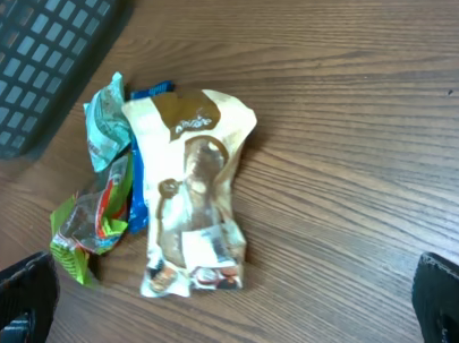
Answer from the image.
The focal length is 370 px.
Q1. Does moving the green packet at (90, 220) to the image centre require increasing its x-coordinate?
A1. yes

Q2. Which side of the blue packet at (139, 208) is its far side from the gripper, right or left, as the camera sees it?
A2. left

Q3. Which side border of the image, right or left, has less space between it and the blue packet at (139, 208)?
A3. left

